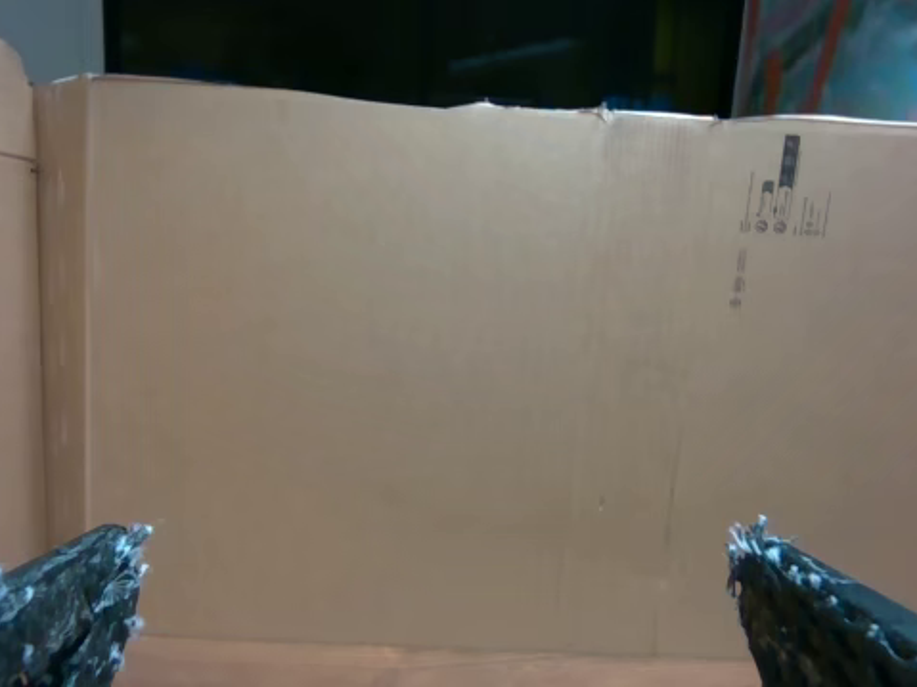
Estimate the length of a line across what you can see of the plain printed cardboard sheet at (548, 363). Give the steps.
Actual span: about 73.5 cm
Edge pixels: (536, 649), (560, 114)
Span in pixels = sqrt((560 - 536)^2 + (649 - 114)^2) = 536 px
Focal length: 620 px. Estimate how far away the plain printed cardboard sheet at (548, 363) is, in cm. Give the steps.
Distance from the camera = focal length * actual span / span in pixels = 620 * 73.5 / 536 = 85.0 cm
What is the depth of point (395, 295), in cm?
81.3
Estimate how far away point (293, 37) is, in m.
2.684
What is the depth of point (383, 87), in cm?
270.4
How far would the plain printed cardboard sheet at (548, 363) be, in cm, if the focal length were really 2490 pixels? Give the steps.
Distance from the camera = focal length * actual span / span in pixels = 2490 * 73.5 / 536 = 341.4 cm
